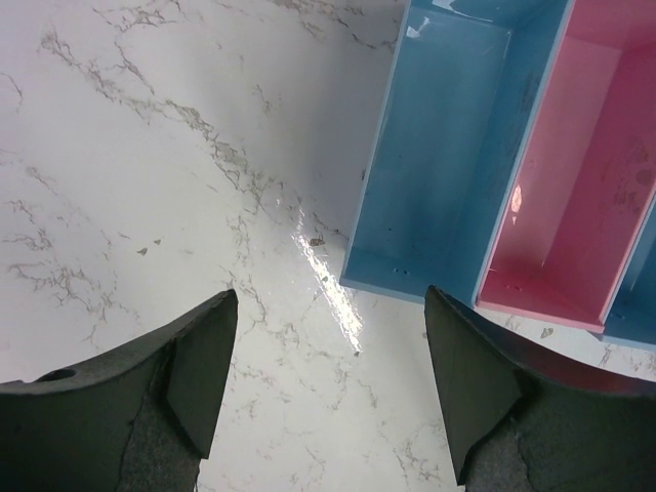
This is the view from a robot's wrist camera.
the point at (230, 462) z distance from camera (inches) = 13.2
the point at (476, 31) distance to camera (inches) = 9.9
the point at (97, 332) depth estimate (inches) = 12.0
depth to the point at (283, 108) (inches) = 10.4
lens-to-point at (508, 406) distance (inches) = 3.1
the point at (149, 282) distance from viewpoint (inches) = 11.6
